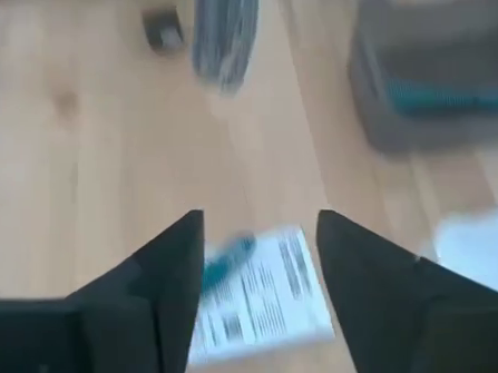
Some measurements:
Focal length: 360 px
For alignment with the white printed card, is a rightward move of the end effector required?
yes
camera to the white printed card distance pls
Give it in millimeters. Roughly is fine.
286 millimetres
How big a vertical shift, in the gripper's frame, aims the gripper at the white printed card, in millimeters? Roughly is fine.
down: 137 millimetres
